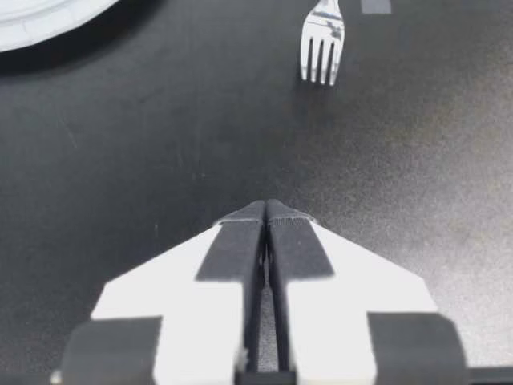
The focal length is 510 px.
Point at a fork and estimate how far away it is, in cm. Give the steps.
Pixel: (323, 27)
Opposite edges: (301, 39), (342, 43)
Size in pixels = sqrt((342 - 301)^2 + (43 - 39)^2) = 41 px
True size: about 2.5 cm
Distance = focal length * true size / size in pixels = 510 * 2.5 / 41 = 31.1 cm
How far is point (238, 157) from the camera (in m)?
0.294
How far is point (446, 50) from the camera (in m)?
0.323
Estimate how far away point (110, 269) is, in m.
0.274
